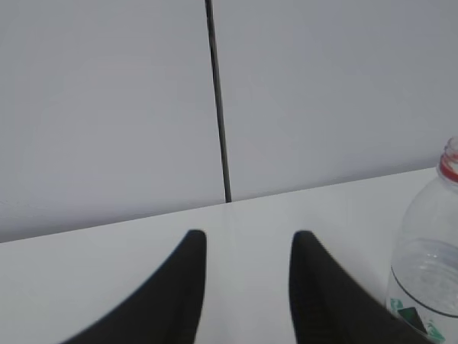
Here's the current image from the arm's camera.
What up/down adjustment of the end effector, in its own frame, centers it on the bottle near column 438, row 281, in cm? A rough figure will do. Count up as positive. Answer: -8
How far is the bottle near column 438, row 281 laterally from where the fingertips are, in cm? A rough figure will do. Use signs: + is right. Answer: +11
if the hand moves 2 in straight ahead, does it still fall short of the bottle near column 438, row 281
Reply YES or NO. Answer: YES
